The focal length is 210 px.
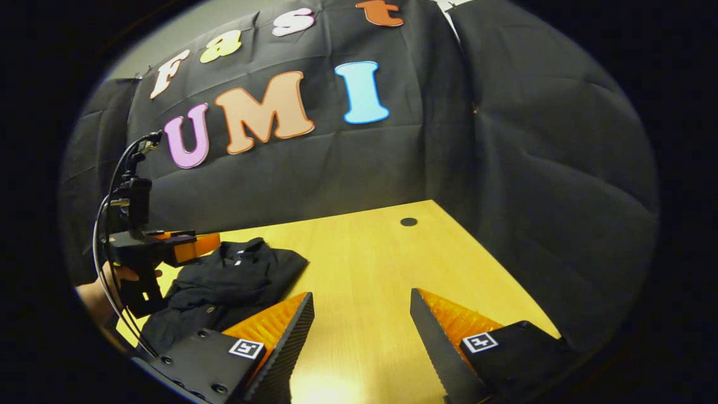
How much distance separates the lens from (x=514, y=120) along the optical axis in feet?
1.78

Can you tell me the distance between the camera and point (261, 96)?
2.054 ft

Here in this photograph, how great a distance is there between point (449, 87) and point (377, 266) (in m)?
0.80

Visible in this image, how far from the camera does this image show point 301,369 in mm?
205

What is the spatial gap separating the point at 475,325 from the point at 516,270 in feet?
2.88

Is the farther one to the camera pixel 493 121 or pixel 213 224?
pixel 213 224

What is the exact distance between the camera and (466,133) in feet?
2.42

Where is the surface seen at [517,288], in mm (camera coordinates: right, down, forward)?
(319, 181, 286)

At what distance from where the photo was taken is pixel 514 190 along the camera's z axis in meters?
0.64

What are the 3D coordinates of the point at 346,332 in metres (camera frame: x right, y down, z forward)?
(-0.020, 0.242, 0.280)

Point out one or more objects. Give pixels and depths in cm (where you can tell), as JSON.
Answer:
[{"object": "garment", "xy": [227, 284], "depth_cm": 41.1}, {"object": "cable", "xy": [96, 232]}]

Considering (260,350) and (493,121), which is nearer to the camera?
(260,350)

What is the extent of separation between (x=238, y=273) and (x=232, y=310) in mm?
133

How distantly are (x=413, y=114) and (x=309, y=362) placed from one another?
0.86 metres

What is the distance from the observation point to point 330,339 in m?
0.27

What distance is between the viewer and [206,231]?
31.19 inches

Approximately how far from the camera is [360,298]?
1.178 ft

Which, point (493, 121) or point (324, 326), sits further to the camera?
point (493, 121)
